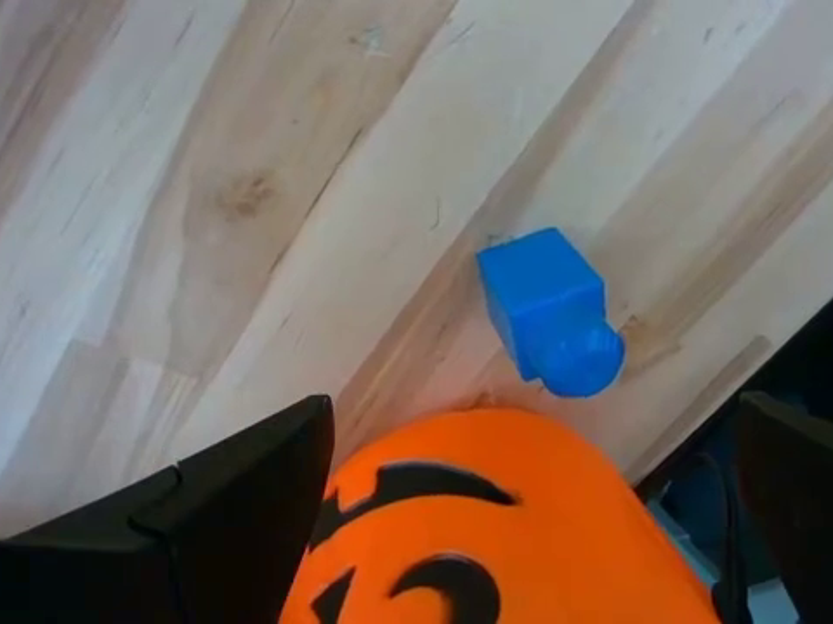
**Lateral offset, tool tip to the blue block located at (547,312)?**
0.4 in to the right

